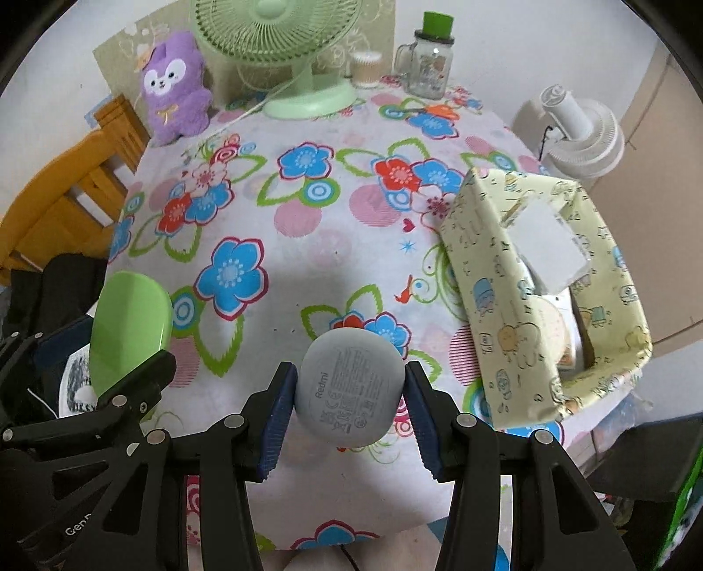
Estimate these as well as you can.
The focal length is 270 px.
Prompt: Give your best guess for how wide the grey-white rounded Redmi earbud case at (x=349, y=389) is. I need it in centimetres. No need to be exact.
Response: Just about 4 centimetres.

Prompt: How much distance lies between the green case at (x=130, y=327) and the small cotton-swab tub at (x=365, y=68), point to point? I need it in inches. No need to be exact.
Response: roughly 21 inches

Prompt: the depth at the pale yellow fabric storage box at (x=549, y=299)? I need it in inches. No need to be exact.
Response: Maybe 8 inches.

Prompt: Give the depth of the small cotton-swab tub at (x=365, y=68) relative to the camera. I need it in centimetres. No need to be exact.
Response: Estimated at 37 centimetres.

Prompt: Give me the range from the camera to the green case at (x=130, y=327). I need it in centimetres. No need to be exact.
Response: The green case at (x=130, y=327) sits about 11 centimetres away.

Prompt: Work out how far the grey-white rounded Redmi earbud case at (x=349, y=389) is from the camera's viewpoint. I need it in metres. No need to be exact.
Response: I'd estimate 0.10 metres.

